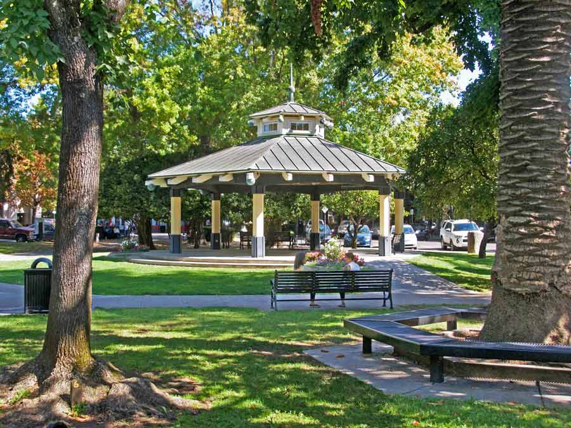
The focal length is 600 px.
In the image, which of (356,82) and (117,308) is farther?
(356,82)

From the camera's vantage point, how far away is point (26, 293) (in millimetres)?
11227

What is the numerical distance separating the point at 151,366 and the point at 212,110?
26888 millimetres

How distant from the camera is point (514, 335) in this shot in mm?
6613

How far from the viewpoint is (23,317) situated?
10891 millimetres

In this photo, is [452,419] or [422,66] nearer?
[452,419]

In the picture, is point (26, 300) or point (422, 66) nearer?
point (26, 300)

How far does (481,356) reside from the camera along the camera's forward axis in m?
5.85

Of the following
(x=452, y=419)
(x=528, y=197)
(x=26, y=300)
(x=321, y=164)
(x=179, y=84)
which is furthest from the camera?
(x=179, y=84)

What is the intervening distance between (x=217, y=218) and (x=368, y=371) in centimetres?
2348

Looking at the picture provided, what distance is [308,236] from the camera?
1443 inches

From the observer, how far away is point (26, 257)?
89.4 ft

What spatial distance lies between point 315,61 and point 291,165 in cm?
1075

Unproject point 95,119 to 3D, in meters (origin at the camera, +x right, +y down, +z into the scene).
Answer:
(-1.84, -0.92, 5.78)

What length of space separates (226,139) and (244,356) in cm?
2753

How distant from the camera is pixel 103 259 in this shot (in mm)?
25875

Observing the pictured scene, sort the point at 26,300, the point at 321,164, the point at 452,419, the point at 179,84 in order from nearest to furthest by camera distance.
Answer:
the point at 452,419 < the point at 26,300 < the point at 321,164 < the point at 179,84

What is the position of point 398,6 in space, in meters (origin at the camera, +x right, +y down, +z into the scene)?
(1.90, -3.51, 10.09)

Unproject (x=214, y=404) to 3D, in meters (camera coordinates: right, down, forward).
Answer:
(-0.65, 1.75, 5.49)

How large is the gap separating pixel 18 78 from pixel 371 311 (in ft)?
75.6

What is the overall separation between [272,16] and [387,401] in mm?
7256

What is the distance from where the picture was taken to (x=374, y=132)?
33.6 m

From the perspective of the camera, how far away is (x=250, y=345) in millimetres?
8180
